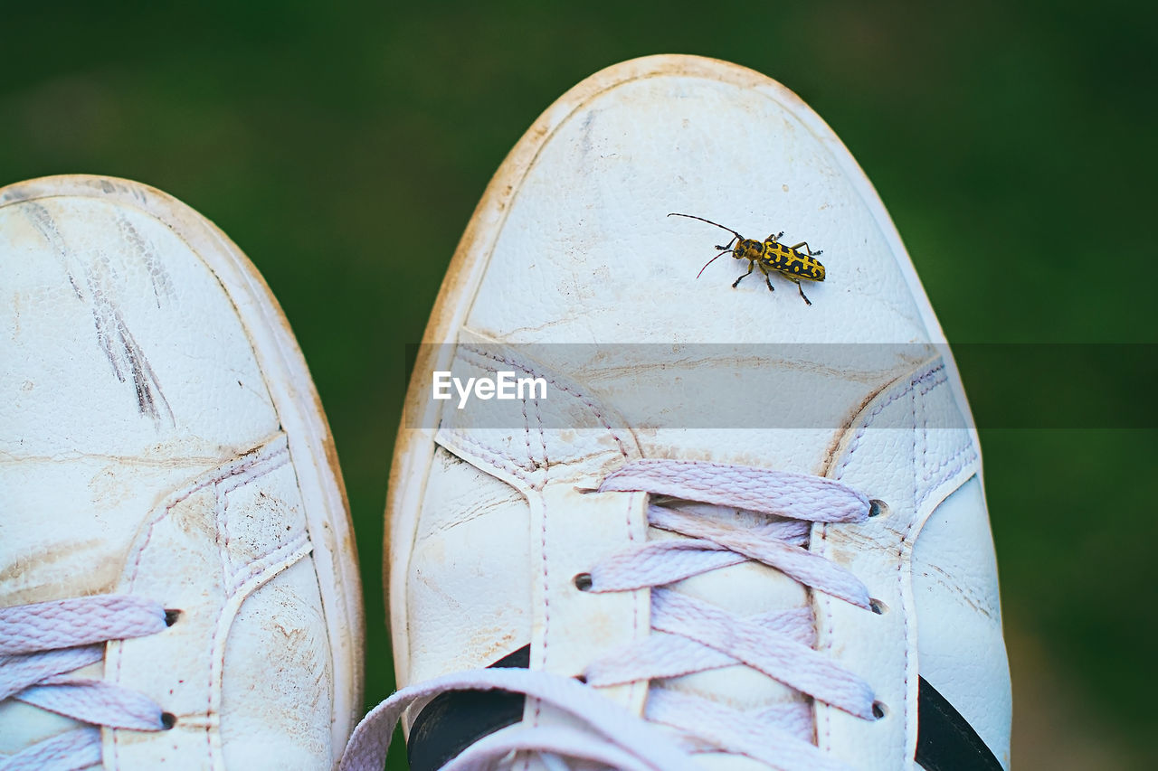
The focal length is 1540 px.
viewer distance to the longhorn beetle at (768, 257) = 25 centimeters
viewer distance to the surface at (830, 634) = 24 centimeters
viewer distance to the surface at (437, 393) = 26 centimeters
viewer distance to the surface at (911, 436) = 25 centimeters
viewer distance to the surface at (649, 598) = 24 centimeters
